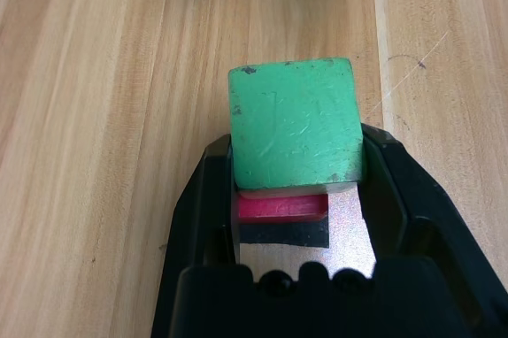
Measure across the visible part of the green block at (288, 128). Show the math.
Physical span: about 4.1 cm
Edge pixels: (231, 133), (360, 122)
Apparent span = sqrt((360 - 231)^2 + (133 - 122)^2) = 129 px
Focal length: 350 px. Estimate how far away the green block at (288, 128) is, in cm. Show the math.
Distance = focal length * physical span / apparent span = 350 * 4.1 / 129 = 11.1 cm
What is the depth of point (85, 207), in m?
0.19
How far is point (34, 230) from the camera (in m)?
0.19
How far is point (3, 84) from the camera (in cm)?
21.6
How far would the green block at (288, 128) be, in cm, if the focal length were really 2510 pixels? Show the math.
Distance = focal length * physical span / apparent span = 2510 * 4.1 / 129 = 79.8 cm
